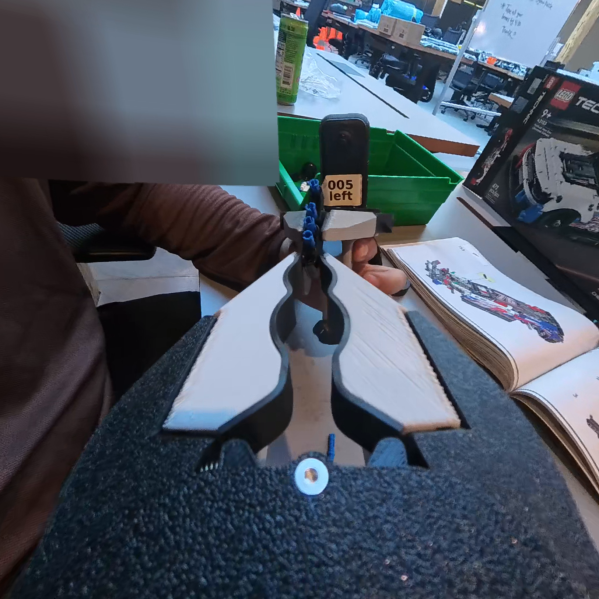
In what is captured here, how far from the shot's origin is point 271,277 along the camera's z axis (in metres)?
0.115

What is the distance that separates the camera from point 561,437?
0.287m

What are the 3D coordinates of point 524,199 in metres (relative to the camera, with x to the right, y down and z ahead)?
(0.483, -0.214, 0.602)

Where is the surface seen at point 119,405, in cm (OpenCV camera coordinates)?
(-4.1, 2.4, 7.1)

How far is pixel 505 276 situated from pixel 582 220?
0.183 metres

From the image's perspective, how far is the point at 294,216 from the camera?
0.580 ft

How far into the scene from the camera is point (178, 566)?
44 millimetres

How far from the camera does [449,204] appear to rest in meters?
0.645

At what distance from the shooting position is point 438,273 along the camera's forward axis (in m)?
0.439

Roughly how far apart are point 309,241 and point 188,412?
0.092m

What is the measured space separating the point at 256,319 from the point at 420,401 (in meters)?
0.052

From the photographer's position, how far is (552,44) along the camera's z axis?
2.444m

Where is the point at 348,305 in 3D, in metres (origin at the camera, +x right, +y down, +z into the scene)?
(0.017, 0.002, 0.099)

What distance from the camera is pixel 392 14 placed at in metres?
2.842

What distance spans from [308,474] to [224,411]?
0.024 meters

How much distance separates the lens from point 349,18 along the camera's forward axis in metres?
3.553
